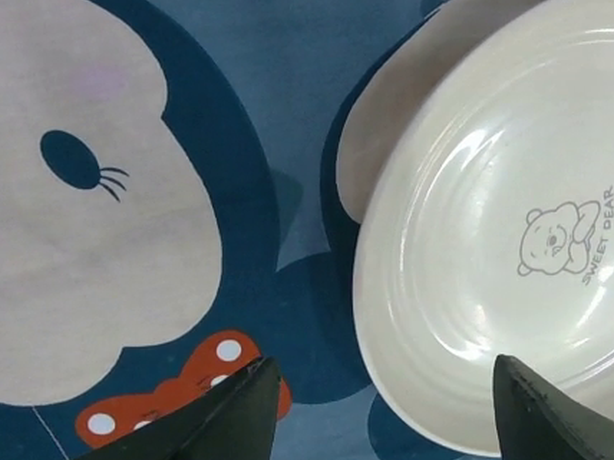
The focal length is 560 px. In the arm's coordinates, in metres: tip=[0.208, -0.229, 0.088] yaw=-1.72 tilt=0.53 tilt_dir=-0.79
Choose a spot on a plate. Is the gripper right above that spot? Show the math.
Plate: at (584, 201)
Where the gripper would land: (321, 270)
Offset right in the image ≈ 0.112 m
Offset up in the image ≈ 0.017 m
Image right, in the arm's axes = (cos(yaw), sin(yaw)) = (cos(-1.72), sin(-1.72)) = (-0.149, -0.989)
Image up, in the arm's axes = (-sin(yaw), cos(yaw)) = (0.989, -0.149)
Move = offset right × image right + offset up × image up = 0.112 × (-0.149, -0.989) + 0.017 × (0.989, -0.149) = (0.000, -0.113) m
Goal = tip + move = (0.208, -0.229) + (0.000, -0.113) = (0.208, -0.342) m
Length of the move = √(0.000² + (-0.113)²) = 0.113 m
Lined up (within 0.02 m)? 0.113 ≥ 0.02, so no
